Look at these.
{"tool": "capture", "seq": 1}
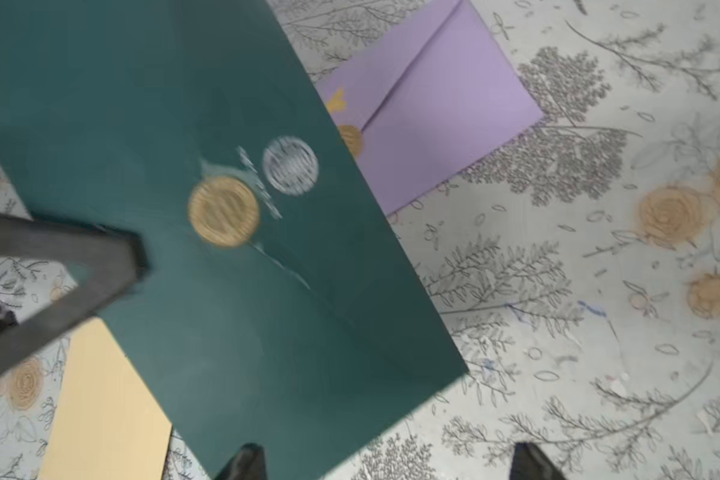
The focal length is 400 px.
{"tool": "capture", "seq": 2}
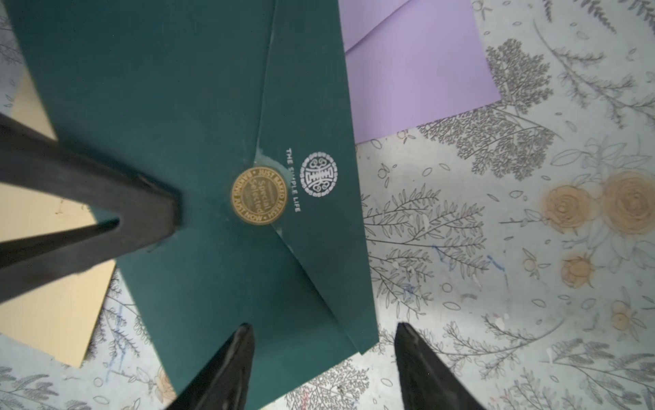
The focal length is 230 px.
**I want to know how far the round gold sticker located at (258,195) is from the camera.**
About 10.2 cm.

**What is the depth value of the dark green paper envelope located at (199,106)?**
About 8.8 cm.

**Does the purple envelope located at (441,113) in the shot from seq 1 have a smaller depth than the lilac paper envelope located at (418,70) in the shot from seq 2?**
No.

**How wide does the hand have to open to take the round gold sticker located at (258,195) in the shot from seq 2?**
About 2.4 cm.

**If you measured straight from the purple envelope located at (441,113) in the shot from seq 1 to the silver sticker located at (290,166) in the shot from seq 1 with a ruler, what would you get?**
About 12.9 cm.

